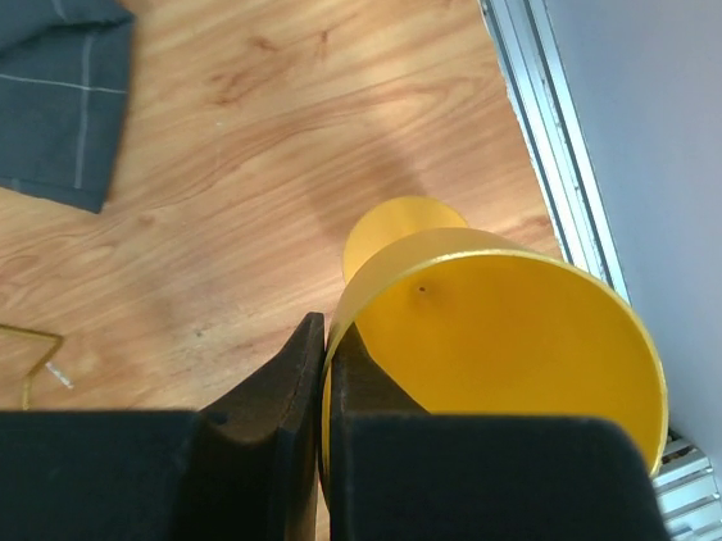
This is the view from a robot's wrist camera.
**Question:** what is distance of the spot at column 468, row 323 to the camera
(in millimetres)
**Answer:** Roughly 185 mm.

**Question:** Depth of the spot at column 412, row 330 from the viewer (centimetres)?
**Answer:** Roughly 19.1 cm.

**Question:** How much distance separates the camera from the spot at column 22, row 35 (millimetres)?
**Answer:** Roughly 272 mm.

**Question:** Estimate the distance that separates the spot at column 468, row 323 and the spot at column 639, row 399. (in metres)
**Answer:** Roughly 0.069 m.

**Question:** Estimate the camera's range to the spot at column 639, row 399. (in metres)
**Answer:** Roughly 0.124 m.

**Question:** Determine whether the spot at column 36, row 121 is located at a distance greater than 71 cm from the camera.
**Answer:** No.

